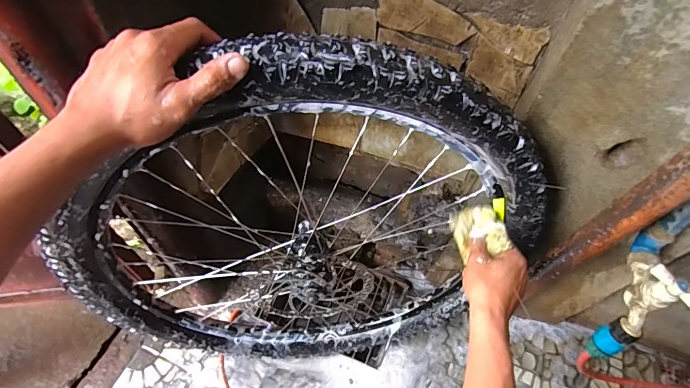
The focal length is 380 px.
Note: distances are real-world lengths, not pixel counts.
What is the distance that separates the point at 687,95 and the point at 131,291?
727 mm

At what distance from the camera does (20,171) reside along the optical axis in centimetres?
25.0

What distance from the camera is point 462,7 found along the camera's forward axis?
46.5cm

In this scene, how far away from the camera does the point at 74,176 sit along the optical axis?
27.6cm

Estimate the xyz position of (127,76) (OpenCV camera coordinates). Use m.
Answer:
(-0.164, -0.088, 0.286)

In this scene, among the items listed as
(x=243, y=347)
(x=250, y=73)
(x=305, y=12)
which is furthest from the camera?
(x=243, y=347)

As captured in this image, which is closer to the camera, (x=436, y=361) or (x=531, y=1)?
(x=531, y=1)

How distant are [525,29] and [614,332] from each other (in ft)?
1.313

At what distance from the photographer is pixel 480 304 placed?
44.9cm

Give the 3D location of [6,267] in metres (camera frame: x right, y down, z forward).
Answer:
(-0.224, 0.049, 0.253)

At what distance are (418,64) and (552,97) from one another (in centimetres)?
18.6

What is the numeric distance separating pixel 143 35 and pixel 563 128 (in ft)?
1.465

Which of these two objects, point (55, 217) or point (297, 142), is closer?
point (55, 217)

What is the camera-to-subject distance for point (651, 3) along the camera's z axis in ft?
1.063

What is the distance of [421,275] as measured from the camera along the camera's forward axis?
2.983 ft

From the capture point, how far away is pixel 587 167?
48.1 cm

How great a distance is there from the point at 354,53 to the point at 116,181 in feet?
0.950

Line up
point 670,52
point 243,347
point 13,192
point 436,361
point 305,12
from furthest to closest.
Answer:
1. point 436,361
2. point 243,347
3. point 305,12
4. point 670,52
5. point 13,192

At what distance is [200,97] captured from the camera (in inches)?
11.71

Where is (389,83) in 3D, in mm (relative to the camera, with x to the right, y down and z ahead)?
(39, -96, 331)

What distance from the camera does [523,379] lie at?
0.802m

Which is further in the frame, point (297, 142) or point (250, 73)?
point (297, 142)

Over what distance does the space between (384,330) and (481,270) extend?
0.348 metres
